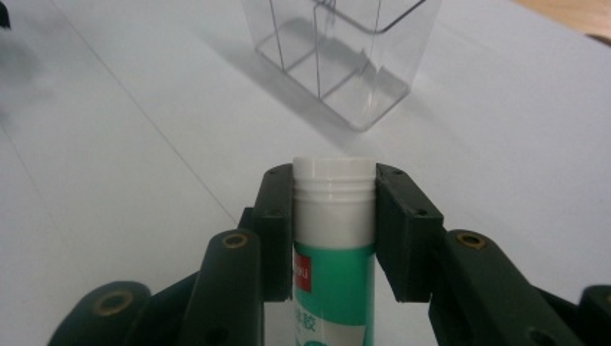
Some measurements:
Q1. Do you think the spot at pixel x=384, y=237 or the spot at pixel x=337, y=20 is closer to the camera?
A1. the spot at pixel x=384, y=237

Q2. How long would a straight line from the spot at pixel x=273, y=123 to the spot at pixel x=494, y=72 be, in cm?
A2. 17.8 cm

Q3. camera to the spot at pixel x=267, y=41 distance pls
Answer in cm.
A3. 24.6 cm

